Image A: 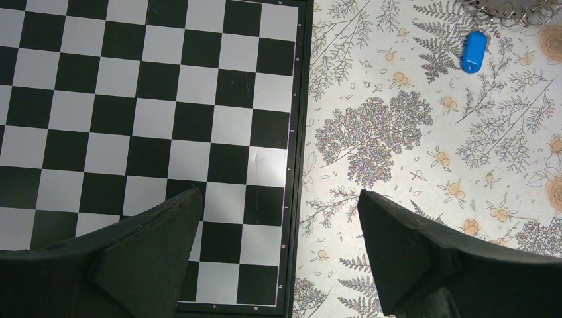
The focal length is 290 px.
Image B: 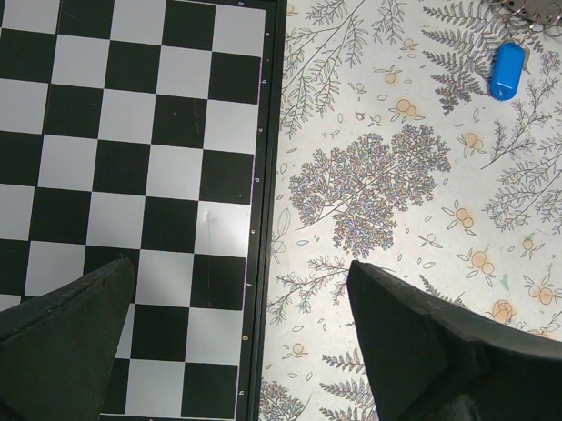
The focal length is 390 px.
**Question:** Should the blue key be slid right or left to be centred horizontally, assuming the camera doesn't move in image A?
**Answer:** left

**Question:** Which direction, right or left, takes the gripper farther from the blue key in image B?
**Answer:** left

